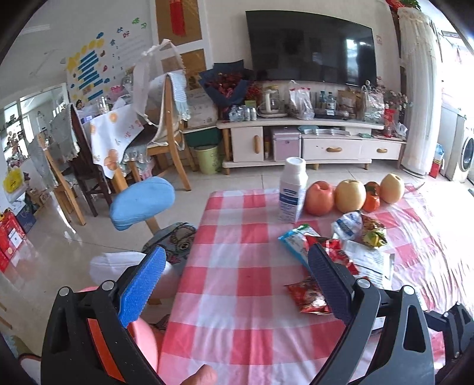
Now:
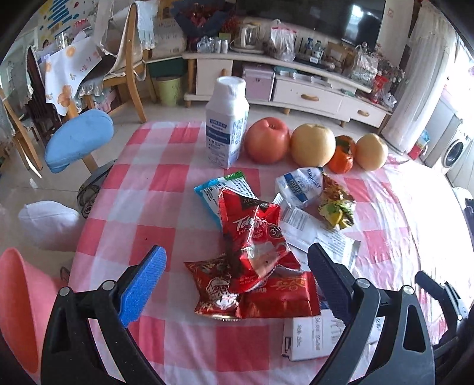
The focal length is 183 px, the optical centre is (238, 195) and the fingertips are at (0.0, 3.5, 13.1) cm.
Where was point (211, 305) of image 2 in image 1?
[310, 305]
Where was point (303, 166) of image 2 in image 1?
[346, 212]
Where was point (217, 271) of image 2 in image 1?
[308, 286]
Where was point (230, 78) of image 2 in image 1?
[295, 158]
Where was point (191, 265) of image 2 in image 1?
[290, 285]
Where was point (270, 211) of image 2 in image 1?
[334, 243]
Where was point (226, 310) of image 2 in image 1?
[319, 308]
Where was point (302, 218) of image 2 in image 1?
[353, 245]
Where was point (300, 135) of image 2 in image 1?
[341, 190]
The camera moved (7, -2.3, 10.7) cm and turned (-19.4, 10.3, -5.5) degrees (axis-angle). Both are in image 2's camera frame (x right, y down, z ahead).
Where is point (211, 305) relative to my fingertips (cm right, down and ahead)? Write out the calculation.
In image 1: (310, 305)
Lens distortion: too large to triangulate
Estimated depth ≈ 14.3 cm
Right of the camera ≈ -2.4 cm
Down from the camera ≈ 9.9 cm
Offset = (right, down, depth) − fingertips = (-2.4, 9.9, 14.3) − (0.0, 3.5, 13.1) = (-2.4, 6.4, 1.2) cm
Would closing now pinch that exact spot? no
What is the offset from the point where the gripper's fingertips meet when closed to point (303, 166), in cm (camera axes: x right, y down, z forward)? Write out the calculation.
In image 1: (346, 212)
Lens distortion: too large to triangulate
Estimated depth ≈ 29.1 cm
Right of the camera ≈ 10.9 cm
Down from the camera ≈ -4.9 cm
Offset = (right, down, depth) − fingertips = (10.9, -4.9, 29.1) − (0.0, 3.5, 13.1) = (10.9, -8.4, 16.0) cm
Would closing now pinch that exact spot? no
